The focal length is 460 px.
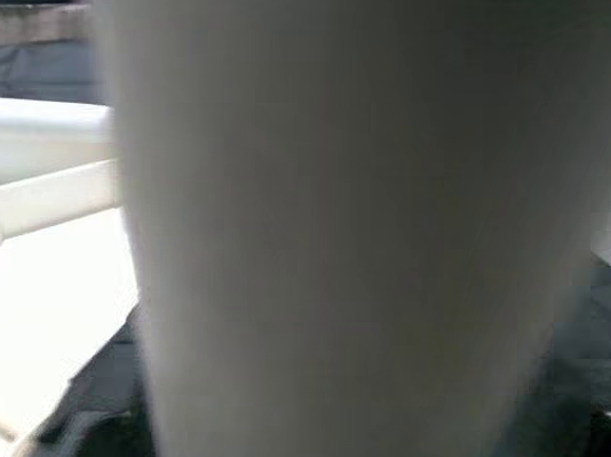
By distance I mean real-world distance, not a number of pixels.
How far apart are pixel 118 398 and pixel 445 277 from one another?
0.152 feet

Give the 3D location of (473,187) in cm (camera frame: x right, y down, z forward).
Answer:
(1.6, -0.4, 4.4)

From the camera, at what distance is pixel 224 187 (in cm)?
4.9

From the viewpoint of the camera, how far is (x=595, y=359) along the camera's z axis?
0.214ft

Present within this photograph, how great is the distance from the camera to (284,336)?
2.16 inches

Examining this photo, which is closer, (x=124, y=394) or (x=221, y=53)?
(x=221, y=53)

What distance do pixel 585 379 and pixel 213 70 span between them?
6.1 centimetres

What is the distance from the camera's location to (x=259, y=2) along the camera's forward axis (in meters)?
0.041

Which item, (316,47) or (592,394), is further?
(592,394)

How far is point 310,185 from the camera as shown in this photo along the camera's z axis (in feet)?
0.150

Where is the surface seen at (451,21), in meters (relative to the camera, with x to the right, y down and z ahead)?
(0.012, -0.018, 0.039)

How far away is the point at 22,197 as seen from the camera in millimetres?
265

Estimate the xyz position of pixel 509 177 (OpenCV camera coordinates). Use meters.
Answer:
(0.019, -0.005, 0.044)

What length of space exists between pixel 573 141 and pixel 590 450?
0.042m

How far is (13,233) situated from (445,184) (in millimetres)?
281

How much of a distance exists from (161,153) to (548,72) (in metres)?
0.039

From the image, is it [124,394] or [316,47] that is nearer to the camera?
[316,47]

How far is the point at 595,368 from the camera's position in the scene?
6.4 cm

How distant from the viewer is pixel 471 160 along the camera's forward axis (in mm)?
43

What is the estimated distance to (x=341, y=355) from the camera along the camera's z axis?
0.054m
